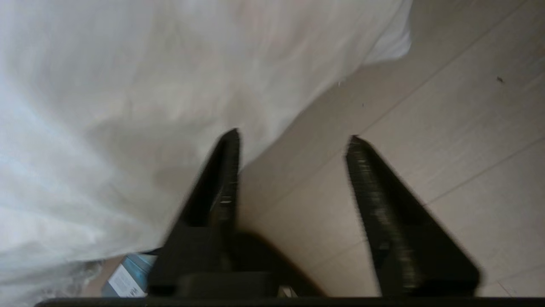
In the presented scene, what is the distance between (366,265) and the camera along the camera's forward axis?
69.9cm

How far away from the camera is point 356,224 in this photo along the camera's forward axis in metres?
0.678
